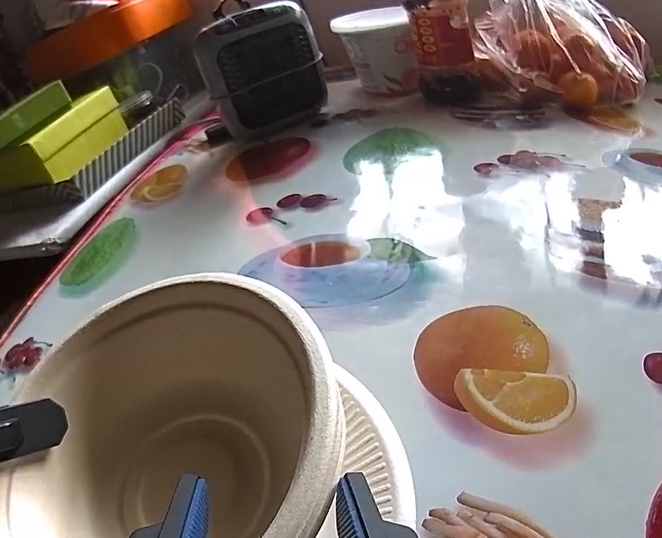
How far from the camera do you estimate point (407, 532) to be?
8.7 cm

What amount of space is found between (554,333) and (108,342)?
198 mm

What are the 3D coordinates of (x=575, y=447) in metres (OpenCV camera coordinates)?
(0.101, 0.065, 0.160)

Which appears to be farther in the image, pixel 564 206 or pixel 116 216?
pixel 116 216

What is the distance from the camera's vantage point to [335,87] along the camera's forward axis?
0.563 meters

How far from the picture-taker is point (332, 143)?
42.1cm

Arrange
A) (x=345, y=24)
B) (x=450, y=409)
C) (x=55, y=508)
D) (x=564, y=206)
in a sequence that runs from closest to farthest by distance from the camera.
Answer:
1. (x=55, y=508)
2. (x=450, y=409)
3. (x=564, y=206)
4. (x=345, y=24)

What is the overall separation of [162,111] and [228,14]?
0.228 metres

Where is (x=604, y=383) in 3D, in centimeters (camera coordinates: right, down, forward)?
(12.4, 4.3, 17.8)

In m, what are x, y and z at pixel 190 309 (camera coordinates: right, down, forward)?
(-0.051, 0.014, 0.166)

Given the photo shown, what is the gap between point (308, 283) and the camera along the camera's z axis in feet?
0.900

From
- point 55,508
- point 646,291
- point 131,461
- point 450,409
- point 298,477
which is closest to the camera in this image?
point 298,477

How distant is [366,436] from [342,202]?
20.5 cm

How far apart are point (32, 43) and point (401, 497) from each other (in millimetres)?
952

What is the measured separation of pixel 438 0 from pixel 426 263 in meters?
0.278

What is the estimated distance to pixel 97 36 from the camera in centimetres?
59.0

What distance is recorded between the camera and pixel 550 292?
8.92 inches

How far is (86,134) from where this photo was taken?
555 mm

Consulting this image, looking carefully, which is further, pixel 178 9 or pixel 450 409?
pixel 178 9

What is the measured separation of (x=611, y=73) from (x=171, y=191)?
1.459 feet

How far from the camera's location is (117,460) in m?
0.159

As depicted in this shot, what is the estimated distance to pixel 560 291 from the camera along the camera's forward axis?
225mm

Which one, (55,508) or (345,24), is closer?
(55,508)
